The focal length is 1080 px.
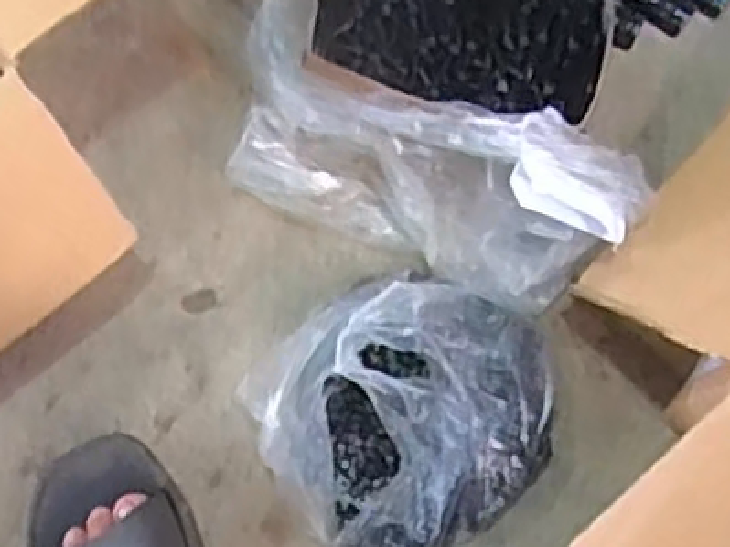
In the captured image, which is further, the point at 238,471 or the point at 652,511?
the point at 238,471

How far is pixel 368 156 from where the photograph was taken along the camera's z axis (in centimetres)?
76.6

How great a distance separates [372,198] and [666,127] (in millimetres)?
232

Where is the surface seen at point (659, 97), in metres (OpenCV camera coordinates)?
(0.222, -0.133, 0.832)

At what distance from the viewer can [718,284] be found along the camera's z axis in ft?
2.215

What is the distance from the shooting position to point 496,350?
70.6cm

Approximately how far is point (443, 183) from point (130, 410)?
0.263 m

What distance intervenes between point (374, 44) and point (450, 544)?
1.117ft

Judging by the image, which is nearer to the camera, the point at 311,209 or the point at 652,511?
the point at 652,511

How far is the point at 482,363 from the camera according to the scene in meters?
0.699

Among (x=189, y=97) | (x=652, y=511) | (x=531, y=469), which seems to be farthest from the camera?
(x=189, y=97)

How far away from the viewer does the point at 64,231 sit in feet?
2.132

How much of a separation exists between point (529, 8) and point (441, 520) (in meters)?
0.361

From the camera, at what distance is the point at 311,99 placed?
2.423ft

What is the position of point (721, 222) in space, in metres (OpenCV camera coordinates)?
(0.227, -0.033, 0.703)

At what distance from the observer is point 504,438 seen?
2.254 ft

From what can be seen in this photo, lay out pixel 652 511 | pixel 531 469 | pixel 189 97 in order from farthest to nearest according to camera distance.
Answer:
pixel 189 97
pixel 531 469
pixel 652 511

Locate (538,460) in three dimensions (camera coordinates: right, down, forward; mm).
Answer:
(114, 123, 718)

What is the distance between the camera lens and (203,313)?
0.739 meters

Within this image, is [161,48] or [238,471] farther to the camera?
[161,48]

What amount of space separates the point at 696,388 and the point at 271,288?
0.938 ft

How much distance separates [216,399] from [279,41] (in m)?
0.251

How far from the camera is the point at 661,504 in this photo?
0.629m
